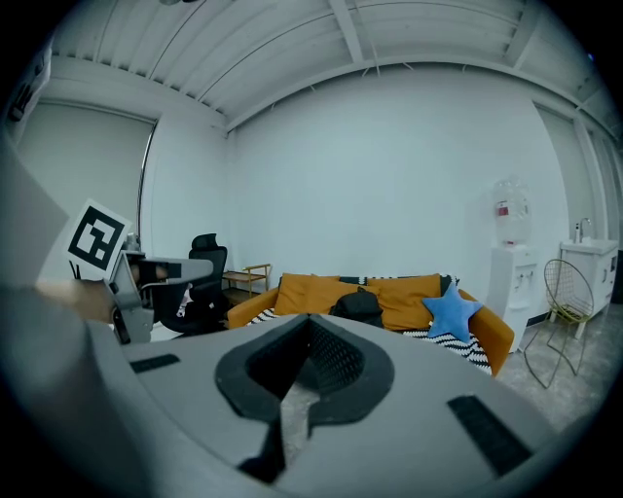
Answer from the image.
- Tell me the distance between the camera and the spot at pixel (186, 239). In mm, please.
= 1249
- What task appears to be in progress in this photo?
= Handling or setting up a gripper device
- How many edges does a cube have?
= Twelve edges
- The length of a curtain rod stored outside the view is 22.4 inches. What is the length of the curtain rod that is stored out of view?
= 22.4 inches
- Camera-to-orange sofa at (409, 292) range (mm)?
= 817
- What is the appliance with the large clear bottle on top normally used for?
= It is normally used to dispense drinking water.
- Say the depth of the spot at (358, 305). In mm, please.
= 741
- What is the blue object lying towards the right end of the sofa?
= A star-shaped cushion
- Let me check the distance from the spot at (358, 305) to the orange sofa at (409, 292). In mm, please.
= 381
